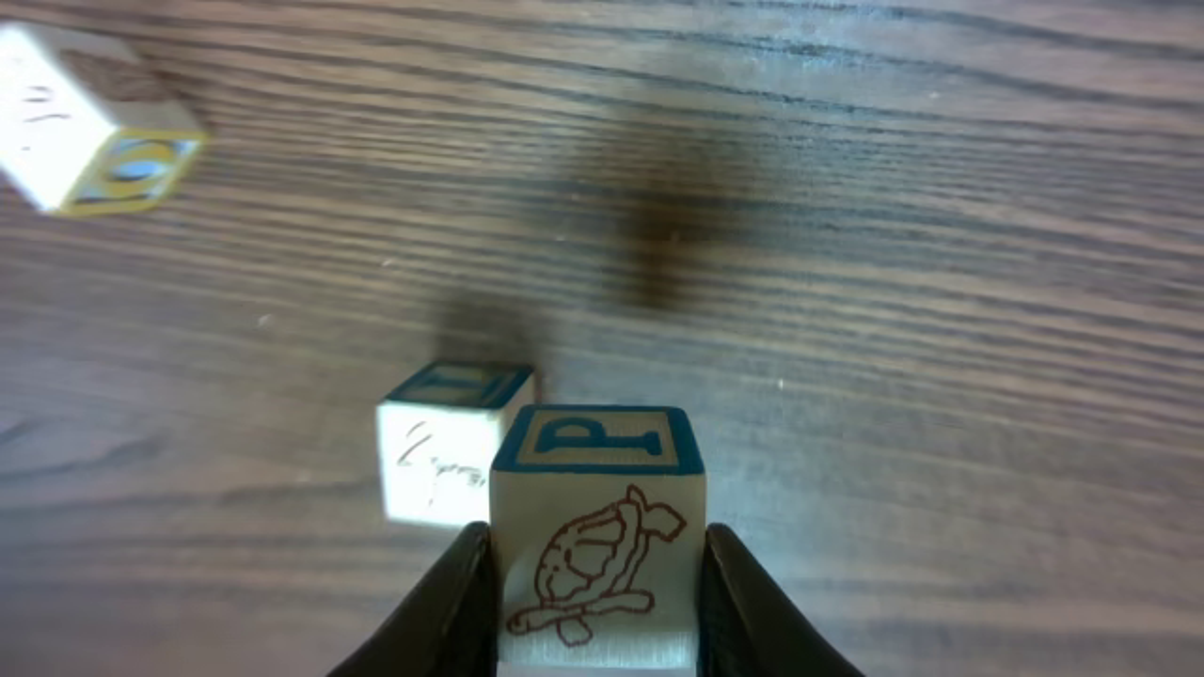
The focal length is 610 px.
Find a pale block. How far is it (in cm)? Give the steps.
Position in the image: (599, 480)
Edge pixels: (493, 535), (704, 535)
Apparent span = 704 - 493 = 211 px
Actual span ≈ 3.0 cm
Depth = focal length * actual span / apparent span = 610 * 3.0 / 211 = 8.7 cm
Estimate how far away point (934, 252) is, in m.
0.138
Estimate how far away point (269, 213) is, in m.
0.163
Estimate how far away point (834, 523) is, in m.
0.160
